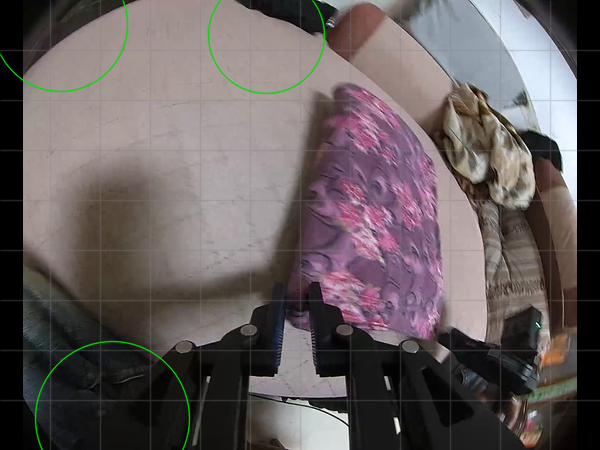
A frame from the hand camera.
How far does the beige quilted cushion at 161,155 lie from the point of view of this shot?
5.1 inches
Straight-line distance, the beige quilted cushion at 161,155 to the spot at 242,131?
3.1 inches
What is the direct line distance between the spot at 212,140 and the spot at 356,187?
5.1 inches
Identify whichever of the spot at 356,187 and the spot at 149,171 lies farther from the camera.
the spot at 356,187
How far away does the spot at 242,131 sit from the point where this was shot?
6.9 inches
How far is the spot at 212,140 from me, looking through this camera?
6.2 inches
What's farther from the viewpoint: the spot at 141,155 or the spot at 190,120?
the spot at 190,120
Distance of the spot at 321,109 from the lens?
10.1 inches
